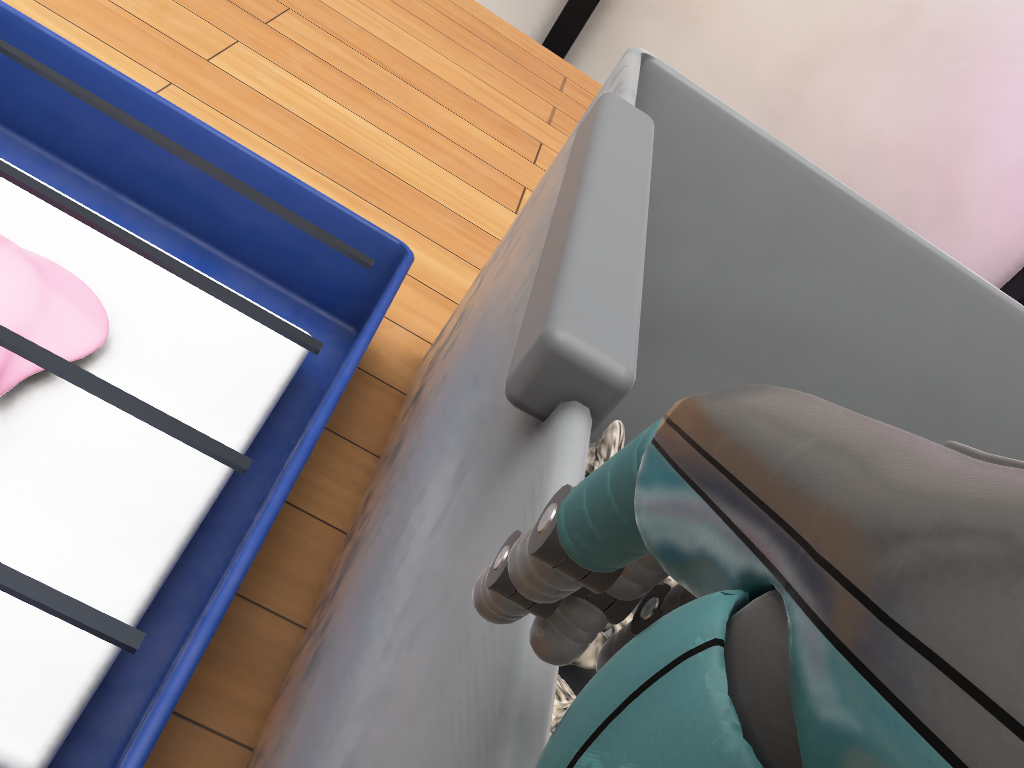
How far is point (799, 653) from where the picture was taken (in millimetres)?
78

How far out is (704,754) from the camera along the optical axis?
0.271 ft

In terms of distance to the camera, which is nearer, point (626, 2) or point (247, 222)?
point (247, 222)

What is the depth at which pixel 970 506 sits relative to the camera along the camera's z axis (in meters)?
0.073

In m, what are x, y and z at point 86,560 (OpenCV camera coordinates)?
(-0.257, 0.107, 0.562)

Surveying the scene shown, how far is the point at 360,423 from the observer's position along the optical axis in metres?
0.851

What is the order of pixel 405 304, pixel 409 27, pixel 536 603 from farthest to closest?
pixel 409 27 > pixel 405 304 > pixel 536 603

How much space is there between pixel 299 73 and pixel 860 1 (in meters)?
1.363

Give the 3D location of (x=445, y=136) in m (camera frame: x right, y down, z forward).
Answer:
(-0.100, -0.371, 1.390)

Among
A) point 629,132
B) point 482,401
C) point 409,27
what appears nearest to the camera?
point 482,401

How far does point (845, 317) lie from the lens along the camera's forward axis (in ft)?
2.853

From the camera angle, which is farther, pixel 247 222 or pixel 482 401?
pixel 247 222

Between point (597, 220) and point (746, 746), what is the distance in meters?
0.349

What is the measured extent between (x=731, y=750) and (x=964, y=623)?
2.6 centimetres

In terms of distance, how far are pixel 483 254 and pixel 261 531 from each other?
2.295 ft

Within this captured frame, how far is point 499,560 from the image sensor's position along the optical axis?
201 millimetres

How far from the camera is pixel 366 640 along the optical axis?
436 mm

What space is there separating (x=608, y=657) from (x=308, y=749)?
261 mm

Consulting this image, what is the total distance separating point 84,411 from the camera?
2.090ft

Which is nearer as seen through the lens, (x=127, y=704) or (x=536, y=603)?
(x=536, y=603)

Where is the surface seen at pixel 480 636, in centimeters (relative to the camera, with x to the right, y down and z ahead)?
(-0.9, 7.6, 27.9)

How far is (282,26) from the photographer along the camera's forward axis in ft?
4.460

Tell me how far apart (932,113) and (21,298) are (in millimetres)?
2074
